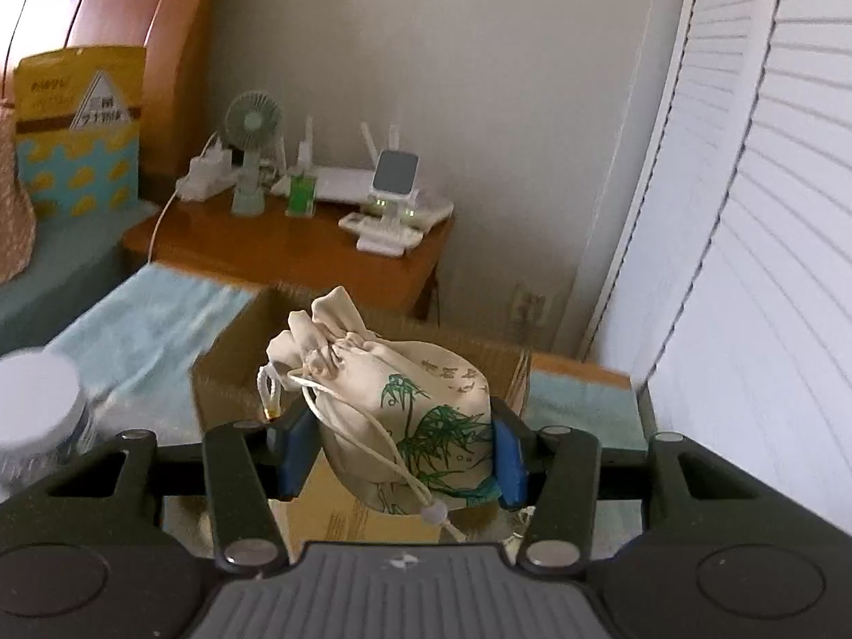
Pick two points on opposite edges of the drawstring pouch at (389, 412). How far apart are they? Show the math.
True size: about 4.5 cm
Edges: (345, 489), (429, 343)
Size in pixels = sqrt((429 - 345)^2 + (489 - 343)^2) = 168 px
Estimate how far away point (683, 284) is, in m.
0.472
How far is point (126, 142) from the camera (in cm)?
80.6
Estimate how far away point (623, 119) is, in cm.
85.0
